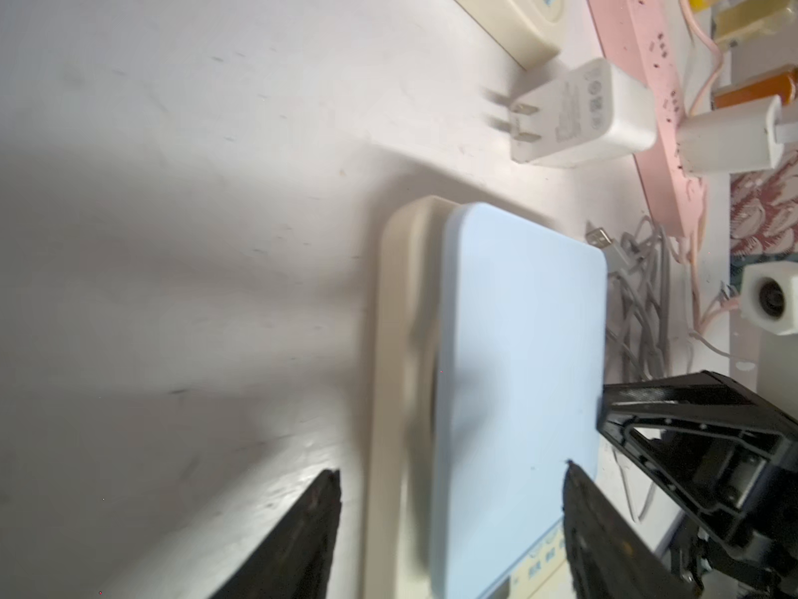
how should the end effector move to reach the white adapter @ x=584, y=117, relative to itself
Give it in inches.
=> 2.5 inches to the right, then 3.4 inches up, then 4.1 inches forward
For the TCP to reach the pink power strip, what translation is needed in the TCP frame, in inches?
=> 5.0 inches to the right, then 5.5 inches up, then 8.7 inches forward
